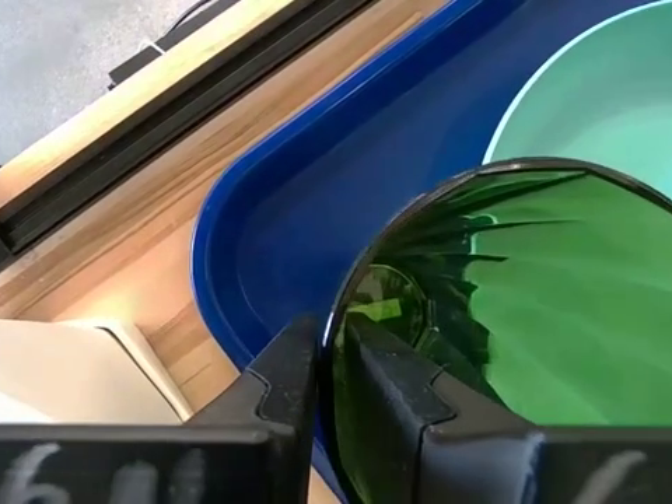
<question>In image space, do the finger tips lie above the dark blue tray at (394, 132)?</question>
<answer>no</answer>
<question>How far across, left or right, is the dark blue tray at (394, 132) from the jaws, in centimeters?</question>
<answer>4.5cm to the right</answer>
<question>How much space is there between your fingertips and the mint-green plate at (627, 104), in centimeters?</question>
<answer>24.2cm</answer>
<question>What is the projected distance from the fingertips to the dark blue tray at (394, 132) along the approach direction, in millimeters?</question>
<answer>162mm</answer>
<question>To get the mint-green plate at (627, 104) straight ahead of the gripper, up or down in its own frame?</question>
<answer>up</answer>
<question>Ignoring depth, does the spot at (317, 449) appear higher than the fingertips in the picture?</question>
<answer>no</answer>
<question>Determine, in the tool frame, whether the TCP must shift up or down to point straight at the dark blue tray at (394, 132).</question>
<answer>up</answer>
